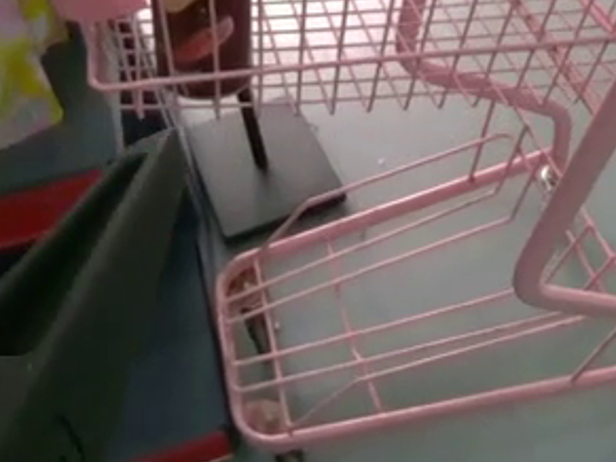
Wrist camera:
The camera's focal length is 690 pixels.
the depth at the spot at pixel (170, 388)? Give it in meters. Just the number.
0.905

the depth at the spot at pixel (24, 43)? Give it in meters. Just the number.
0.571

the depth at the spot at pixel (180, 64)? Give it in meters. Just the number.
0.432

